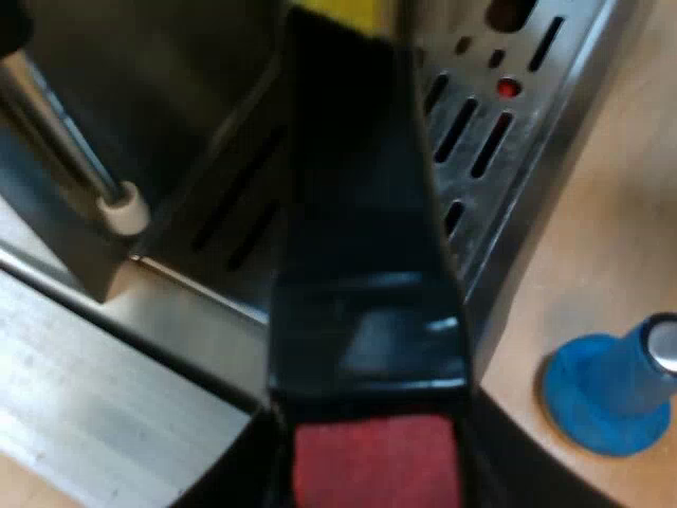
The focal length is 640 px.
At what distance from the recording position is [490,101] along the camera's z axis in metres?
0.27

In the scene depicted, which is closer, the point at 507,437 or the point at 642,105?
the point at 507,437

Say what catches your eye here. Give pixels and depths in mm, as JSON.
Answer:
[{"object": "handle", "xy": [360, 265], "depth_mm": 87}]

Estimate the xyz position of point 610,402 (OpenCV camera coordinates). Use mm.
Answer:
(99, 50, 243)

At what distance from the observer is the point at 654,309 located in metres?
0.29

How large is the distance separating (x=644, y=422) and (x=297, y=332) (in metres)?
0.22

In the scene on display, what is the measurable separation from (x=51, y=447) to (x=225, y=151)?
12.5cm

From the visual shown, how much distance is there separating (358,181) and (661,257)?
0.824ft

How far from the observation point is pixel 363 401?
0.259ft

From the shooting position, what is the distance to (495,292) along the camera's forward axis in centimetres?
23.8

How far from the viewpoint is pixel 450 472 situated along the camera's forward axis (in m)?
0.08

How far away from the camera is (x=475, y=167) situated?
0.26m

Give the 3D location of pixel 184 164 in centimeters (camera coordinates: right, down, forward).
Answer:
(-6.2, -4.0, 24.4)

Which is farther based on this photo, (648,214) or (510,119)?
(648,214)

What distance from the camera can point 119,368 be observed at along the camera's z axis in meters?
0.22

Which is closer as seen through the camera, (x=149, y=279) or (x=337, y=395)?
(x=337, y=395)

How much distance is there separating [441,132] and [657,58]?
0.570ft

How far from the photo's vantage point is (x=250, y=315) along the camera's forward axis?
228 millimetres
